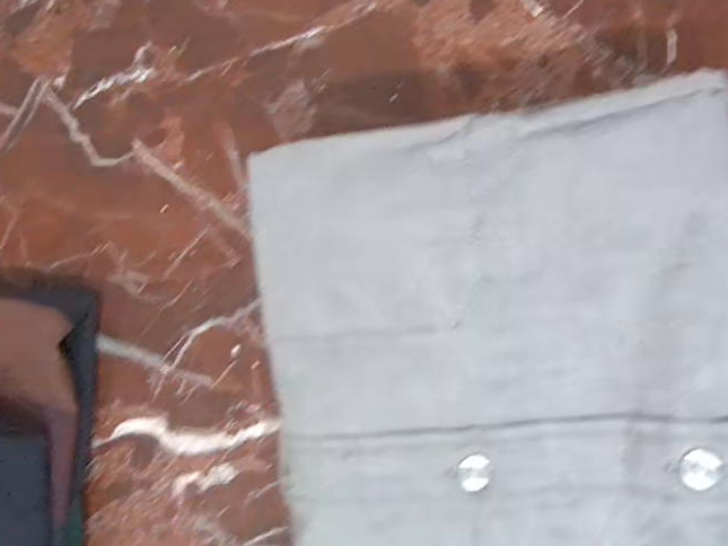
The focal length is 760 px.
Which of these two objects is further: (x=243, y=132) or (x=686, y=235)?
(x=243, y=132)

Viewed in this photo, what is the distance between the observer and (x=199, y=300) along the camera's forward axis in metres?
0.41

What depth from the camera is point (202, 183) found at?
40.7 cm

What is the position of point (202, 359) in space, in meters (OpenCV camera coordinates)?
(-0.086, 0.040, 0.403)

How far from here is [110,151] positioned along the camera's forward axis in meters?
0.42

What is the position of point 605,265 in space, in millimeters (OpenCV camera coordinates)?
(94, -4, 305)

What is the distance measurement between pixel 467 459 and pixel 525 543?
0.04 meters

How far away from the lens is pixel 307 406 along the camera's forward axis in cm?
33.7

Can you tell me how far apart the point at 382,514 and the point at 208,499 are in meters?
0.12

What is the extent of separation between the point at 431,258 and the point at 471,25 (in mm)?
120

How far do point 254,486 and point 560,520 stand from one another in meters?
0.15

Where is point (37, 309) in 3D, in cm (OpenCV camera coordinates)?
(-17.7, 1.7, 40.7)

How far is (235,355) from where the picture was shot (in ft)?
1.31

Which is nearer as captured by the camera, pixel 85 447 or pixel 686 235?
pixel 686 235

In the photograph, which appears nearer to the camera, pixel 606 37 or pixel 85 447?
pixel 606 37

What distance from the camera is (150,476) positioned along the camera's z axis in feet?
1.35

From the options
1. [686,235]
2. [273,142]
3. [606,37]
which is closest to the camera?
[686,235]

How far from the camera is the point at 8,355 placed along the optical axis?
410 mm

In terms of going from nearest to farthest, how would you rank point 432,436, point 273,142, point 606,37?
1. point 432,436
2. point 606,37
3. point 273,142

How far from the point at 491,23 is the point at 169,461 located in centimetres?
26.6

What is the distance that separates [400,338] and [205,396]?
12.8cm

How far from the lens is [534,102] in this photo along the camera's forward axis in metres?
0.36

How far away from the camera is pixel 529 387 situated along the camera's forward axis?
0.32m
